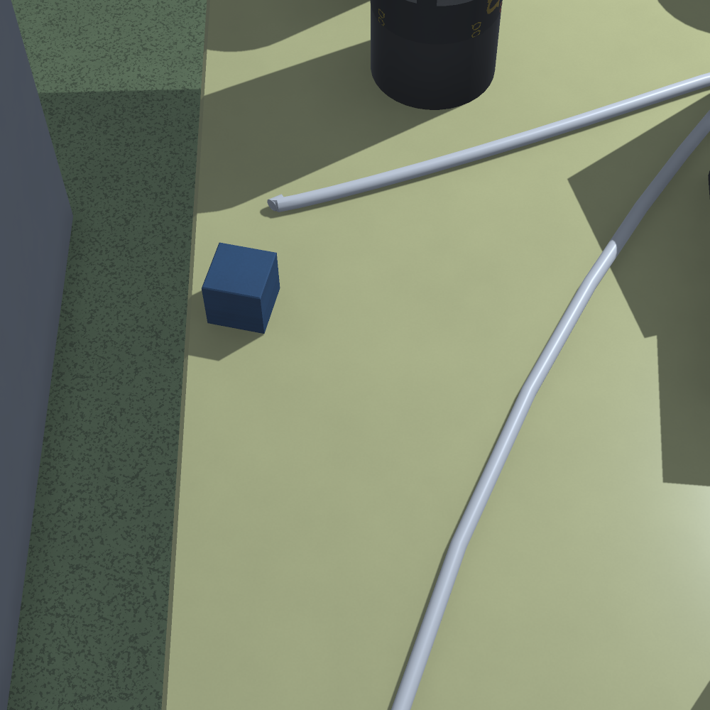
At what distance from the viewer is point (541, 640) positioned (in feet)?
1.48

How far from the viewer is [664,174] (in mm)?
570

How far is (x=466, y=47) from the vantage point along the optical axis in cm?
57.6

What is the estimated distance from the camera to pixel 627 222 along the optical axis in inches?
21.82

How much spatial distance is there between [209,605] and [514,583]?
0.361ft

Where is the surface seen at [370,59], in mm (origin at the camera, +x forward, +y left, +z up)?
(613, -8, 141)

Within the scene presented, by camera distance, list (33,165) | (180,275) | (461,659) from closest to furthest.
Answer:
(461,659) → (33,165) → (180,275)

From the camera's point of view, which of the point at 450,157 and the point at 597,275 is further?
the point at 450,157

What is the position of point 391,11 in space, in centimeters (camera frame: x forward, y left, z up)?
(56.6, -1.6, 15.1)

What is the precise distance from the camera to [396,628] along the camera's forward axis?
456 millimetres

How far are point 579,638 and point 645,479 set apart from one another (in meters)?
0.07

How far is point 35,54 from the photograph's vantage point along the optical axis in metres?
1.72

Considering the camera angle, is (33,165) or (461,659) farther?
(33,165)

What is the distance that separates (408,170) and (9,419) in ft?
2.53

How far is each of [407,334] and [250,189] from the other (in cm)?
10.6

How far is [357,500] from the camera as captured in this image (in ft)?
1.59

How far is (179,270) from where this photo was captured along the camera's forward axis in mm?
1506

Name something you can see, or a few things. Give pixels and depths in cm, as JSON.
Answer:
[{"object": "cube", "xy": [241, 287], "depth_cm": 51.3}]
